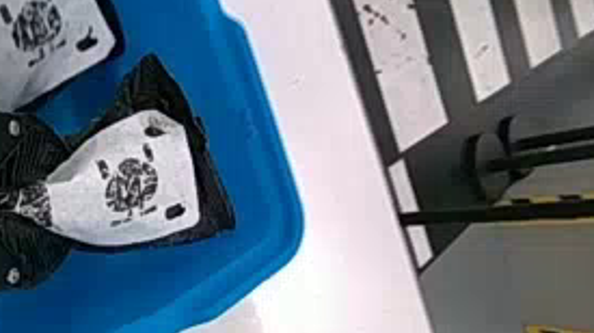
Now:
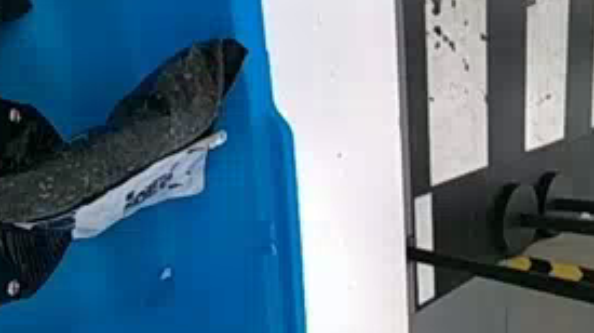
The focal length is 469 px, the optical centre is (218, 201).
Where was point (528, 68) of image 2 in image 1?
[459, 25]
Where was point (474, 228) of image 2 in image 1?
[451, 183]
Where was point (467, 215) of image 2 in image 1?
[442, 172]
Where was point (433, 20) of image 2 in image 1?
[360, 0]
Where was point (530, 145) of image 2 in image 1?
[481, 96]
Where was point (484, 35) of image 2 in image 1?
[411, 4]
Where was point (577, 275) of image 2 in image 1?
[556, 200]
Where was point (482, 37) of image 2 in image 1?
[410, 6]
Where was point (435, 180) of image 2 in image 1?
[403, 146]
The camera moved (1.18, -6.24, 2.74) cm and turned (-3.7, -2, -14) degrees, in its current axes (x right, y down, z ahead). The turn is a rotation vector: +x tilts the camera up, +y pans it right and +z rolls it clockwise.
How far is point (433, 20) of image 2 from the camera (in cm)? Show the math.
Same point in image 1: (360, 0)
Lens distortion: small
With the camera's turn undone = (360, 0) rotated by (3.7, 2, 14) degrees = (432, 5)
Shift in y = 5 - 20 = -15 px
Pixels from centre = 5 - 201 = -196 px
Depth = (focal length * move down - pixels from centre * move ahead) / shift = (469 * (-6.24) - (-196) * 2.74) / (-15) = (-2926.56 - (-537.04)) / (-15) = -2389.52 / (-15) = 159.3 cm
